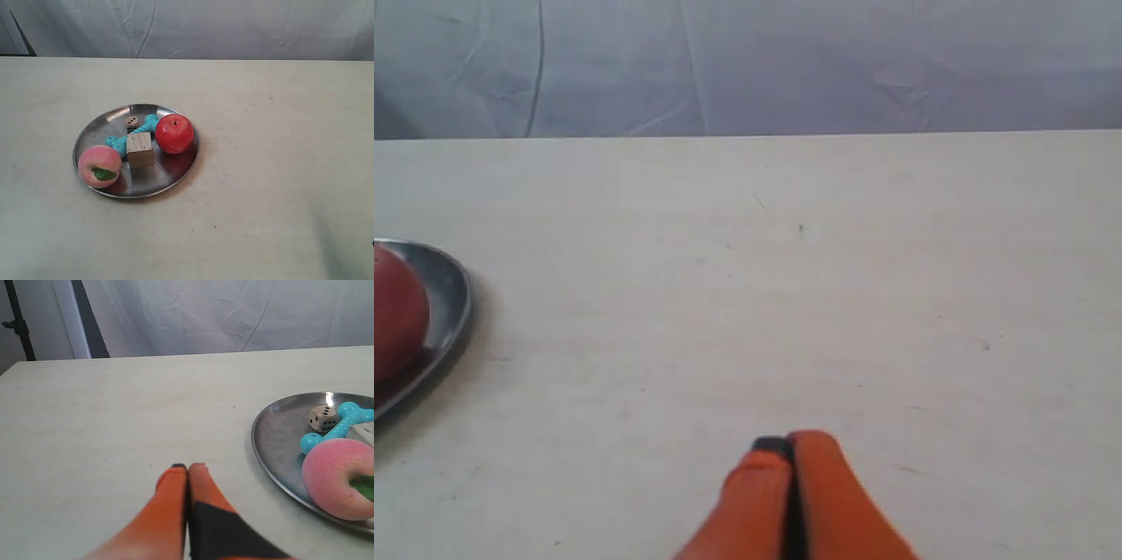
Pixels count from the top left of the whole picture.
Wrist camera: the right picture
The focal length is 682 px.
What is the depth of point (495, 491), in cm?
33.8
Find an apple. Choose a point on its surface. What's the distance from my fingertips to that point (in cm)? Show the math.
Where the fingertips would meet: at (793, 486), depth ≈ 12.0 cm
Apple: at (384, 312), depth ≈ 38.0 cm
Forward = object depth − fingertip depth = 38.0 − 12.0 = 26.0 cm
Right of the fingertips ≈ -22.7 cm
Down from the fingertips ≈ -2.8 cm
Straight-line distance = √(forward² + right² + down²) = √(26.0² + (-22.7)² + (-2.8)²) = 34.6 cm
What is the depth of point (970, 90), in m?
0.70
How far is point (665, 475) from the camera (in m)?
0.34
